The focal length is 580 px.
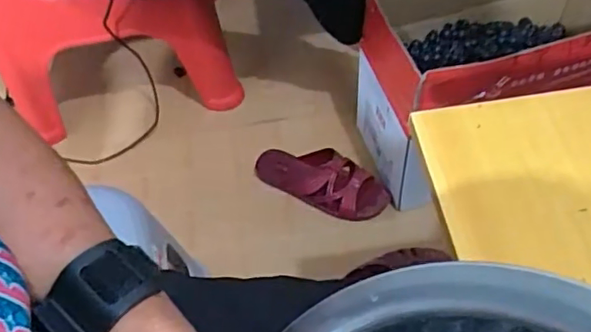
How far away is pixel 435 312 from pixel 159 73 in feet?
3.37

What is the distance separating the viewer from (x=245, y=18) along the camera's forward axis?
1.20 metres

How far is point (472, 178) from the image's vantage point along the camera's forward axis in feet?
1.32

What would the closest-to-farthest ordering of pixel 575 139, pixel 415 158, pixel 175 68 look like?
pixel 575 139 → pixel 415 158 → pixel 175 68

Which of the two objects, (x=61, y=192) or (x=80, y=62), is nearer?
(x=61, y=192)

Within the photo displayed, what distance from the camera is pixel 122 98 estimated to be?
1151mm

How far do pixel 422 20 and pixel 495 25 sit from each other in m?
0.12

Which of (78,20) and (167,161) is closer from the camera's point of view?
(78,20)

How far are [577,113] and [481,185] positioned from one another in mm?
96

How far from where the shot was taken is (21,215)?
26.9cm

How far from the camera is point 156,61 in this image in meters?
1.20

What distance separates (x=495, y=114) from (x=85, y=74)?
105.5 centimetres

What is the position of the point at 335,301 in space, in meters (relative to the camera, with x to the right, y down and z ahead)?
(0.020, 0.070, 0.297)

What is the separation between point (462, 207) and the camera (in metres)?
0.39

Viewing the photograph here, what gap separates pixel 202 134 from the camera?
3.583ft

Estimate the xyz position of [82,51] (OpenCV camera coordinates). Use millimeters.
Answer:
(-453, -243, 1234)

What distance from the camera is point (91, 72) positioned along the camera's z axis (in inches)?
49.90

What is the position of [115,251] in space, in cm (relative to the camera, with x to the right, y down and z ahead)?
(-8.4, 4.0, 27.2)

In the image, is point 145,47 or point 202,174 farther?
point 145,47

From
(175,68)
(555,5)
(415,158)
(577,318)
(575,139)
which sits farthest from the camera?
(175,68)

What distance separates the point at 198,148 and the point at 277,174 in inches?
6.53

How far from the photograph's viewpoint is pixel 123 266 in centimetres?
26.6

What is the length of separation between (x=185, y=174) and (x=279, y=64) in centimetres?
38.0
